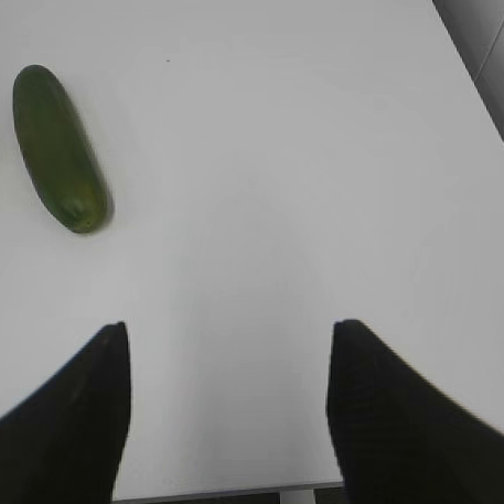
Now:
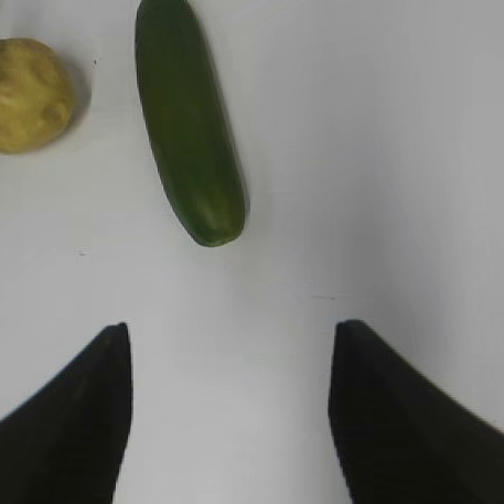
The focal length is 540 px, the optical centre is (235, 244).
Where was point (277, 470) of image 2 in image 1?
[151, 404]
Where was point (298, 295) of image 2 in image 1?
[159, 264]
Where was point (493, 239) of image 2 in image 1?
[305, 208]
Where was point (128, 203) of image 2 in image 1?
[7, 216]
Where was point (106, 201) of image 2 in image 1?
out of view
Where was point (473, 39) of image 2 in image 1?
[270, 93]
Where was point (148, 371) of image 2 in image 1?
[25, 341]
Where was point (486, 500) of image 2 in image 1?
on the gripper
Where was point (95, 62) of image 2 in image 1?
out of view
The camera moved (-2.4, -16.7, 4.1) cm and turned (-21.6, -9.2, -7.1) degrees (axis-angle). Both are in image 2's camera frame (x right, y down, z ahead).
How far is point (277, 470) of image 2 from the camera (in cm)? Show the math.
Match in image 1: (151, 404)
Lens distortion: small
Without the rotation = (151, 404) rotated by (21.6, 9.2, 7.1) degrees = (235, 190)
Disparity in y = 190 - 470 = -280 px
Pixels from centre = 190 - 244 = -54 px
Depth = (focal length × move down - pixels from centre × move ahead) / disparity = (540 × (-16.7) - (-54) × 4.1) / (-280) = (-9018 - (-221.4)) / (-280) = -8796.6 / (-280) = 31.4 cm
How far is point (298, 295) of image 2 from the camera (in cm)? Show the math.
Match in image 1: (159, 264)
Lens distortion: small
Without the rotation = (159, 264) rotated by (21.6, 9.2, 7.1) degrees = (256, 49)
Disparity in y = 49 - 295 = -246 px
Pixels from centre = 49 - 244 = -195 px
Depth = (focal length × move down - pixels from centre × move ahead) / disparity = (540 × (-16.7) - (-195) × 4.1) / (-246) = (-9018 - (-799.5)) / (-246) = -8218.5 / (-246) = 33.4 cm
